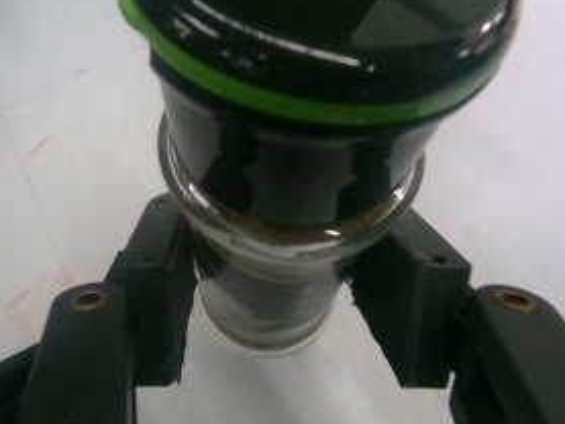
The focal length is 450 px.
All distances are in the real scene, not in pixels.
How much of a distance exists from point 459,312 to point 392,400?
93mm

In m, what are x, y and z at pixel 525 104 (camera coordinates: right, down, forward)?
(0.115, -0.051, 0.223)

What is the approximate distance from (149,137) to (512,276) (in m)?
0.167

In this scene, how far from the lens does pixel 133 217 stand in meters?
0.190

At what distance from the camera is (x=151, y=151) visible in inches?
8.22

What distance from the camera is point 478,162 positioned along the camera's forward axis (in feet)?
0.675

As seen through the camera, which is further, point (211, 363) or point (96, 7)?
point (96, 7)

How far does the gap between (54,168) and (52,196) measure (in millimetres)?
17

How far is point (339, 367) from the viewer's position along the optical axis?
15.9 cm

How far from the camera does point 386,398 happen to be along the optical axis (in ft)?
0.505

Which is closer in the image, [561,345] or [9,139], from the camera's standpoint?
[561,345]

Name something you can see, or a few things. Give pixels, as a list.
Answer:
- jar (292,208)

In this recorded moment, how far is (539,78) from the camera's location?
0.232 meters

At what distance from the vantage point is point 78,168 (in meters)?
0.204

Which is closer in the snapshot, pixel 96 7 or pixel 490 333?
pixel 490 333

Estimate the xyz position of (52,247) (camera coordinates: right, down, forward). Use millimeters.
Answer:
(-99, 16, 182)

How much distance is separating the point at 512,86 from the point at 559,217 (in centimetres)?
7.5

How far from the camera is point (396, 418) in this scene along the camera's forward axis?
151 mm
